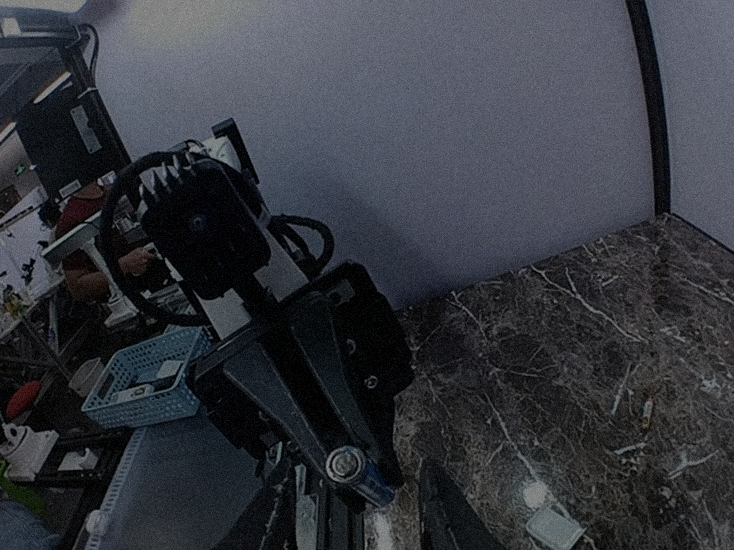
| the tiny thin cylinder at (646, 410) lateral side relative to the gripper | right |
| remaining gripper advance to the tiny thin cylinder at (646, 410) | 194 mm |
